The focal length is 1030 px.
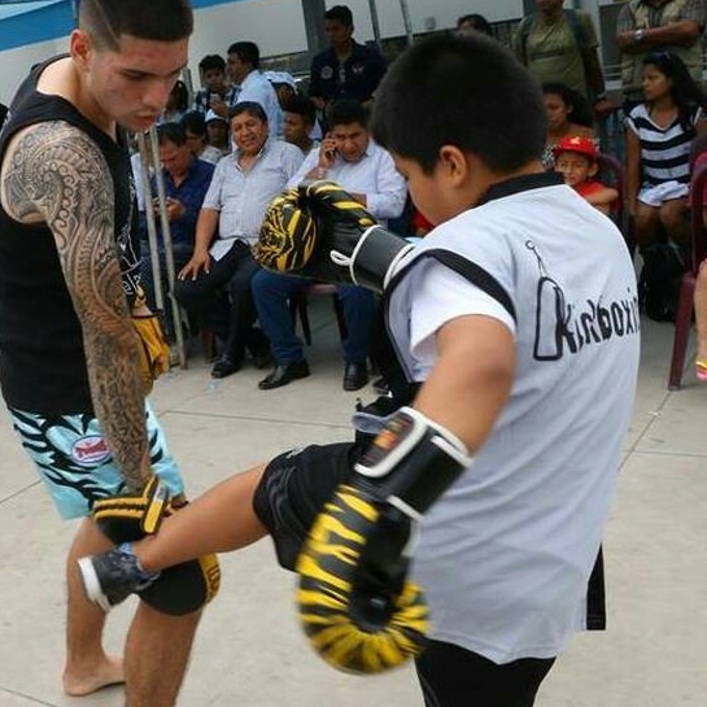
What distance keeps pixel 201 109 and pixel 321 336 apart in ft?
11.8

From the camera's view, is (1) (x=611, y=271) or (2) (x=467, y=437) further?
(1) (x=611, y=271)

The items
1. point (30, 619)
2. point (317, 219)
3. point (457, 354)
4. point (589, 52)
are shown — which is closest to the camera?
point (457, 354)

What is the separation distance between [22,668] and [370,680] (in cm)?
99

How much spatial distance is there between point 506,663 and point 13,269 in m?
1.28

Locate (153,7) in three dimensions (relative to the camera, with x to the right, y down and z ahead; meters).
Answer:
(-0.37, -0.65, 1.92)

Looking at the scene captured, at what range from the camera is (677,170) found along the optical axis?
215 inches

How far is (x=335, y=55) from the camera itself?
780 cm

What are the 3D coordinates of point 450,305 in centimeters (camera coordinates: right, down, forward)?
(12, -6, 123)

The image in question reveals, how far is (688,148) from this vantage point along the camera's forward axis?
5443 millimetres

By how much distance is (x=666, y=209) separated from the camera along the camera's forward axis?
17.6 feet

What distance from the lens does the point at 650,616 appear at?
280 centimetres

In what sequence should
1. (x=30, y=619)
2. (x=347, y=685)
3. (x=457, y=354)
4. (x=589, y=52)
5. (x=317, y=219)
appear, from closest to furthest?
(x=457, y=354) < (x=317, y=219) < (x=347, y=685) < (x=30, y=619) < (x=589, y=52)

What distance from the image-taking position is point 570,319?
1.36 meters

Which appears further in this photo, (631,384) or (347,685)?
(347,685)

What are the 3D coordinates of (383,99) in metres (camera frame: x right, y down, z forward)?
(0.04, -0.36, 1.45)

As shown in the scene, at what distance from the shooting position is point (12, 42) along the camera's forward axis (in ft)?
33.8

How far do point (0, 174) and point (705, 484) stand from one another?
8.42 feet

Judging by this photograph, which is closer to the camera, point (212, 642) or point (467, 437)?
point (467, 437)

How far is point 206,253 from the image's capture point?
5720mm

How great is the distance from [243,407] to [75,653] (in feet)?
7.75

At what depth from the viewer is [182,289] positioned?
5.62 m

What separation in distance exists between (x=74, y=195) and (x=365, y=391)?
128 inches
